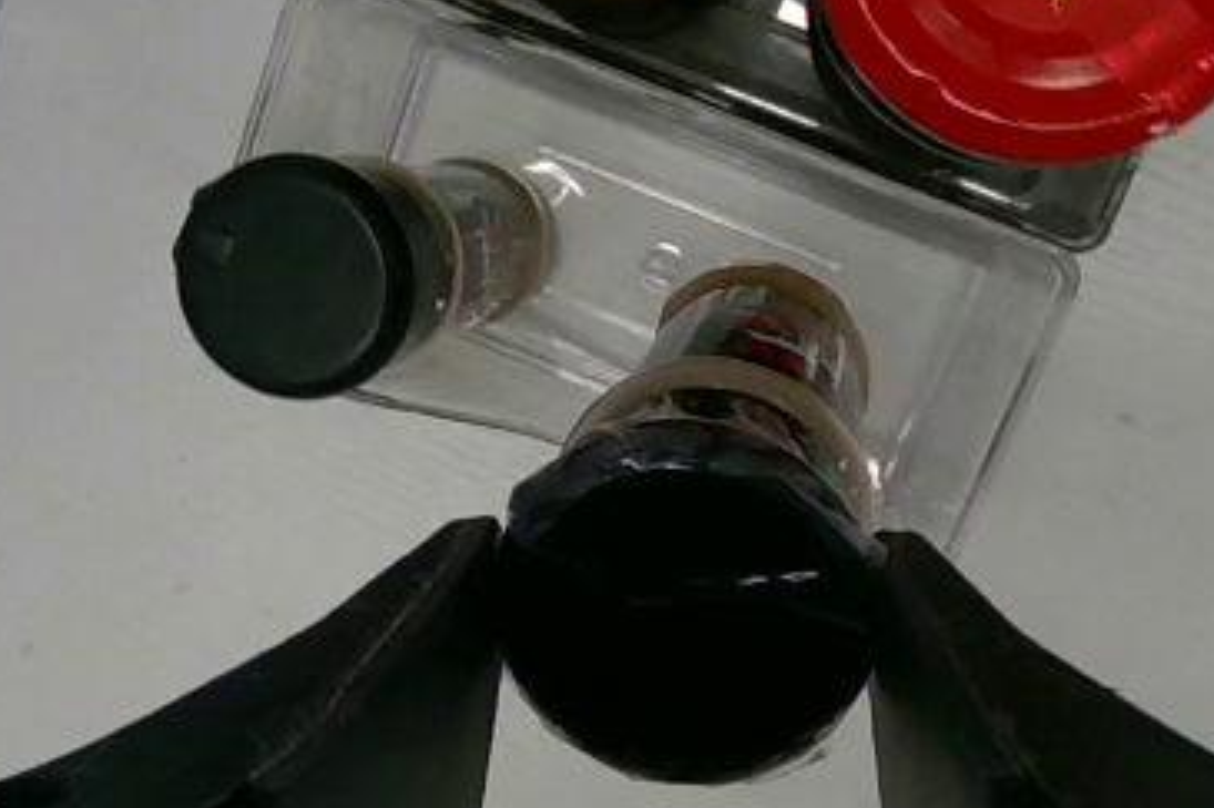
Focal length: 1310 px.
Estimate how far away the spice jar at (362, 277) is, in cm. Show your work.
Actual span ≈ 3.6 cm
Endpoints: (362, 161), (362, 384)
Apparent span = 384 - 161 = 223 px
Distance from the camera = focal length * actual span / apparent span = 1310 * 3.6 / 223 = 21.1 cm
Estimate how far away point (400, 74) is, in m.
0.307
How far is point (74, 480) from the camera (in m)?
0.333
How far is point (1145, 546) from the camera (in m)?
0.317
